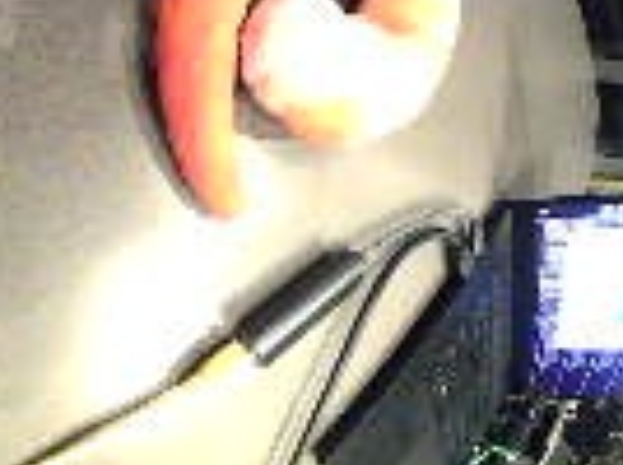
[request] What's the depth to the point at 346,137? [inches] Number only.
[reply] 4.7
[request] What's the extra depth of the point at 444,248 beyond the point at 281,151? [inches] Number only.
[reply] 4.2
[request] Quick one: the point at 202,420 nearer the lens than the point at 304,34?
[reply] No.
